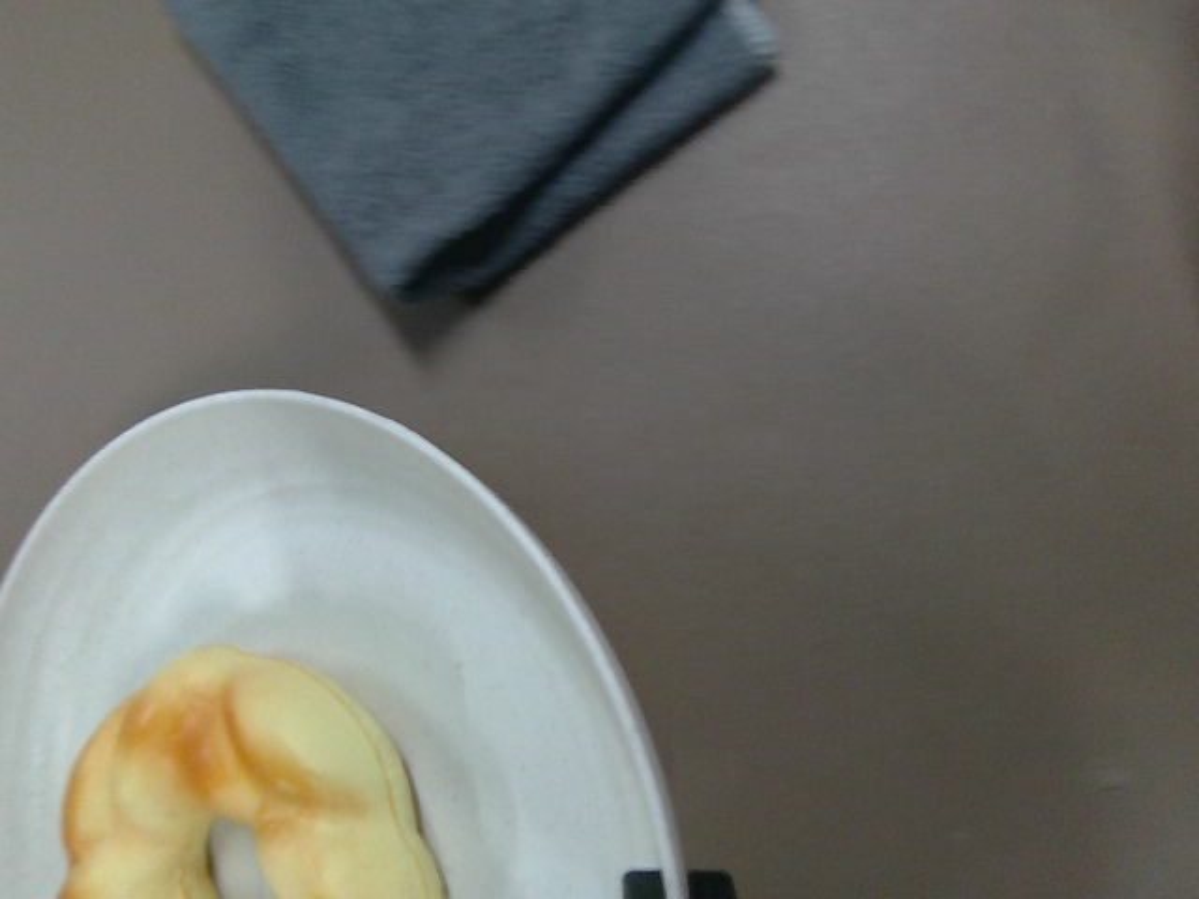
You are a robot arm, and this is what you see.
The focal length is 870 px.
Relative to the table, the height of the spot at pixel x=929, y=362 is 0.0 centimeters.
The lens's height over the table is 20.1 centimeters.
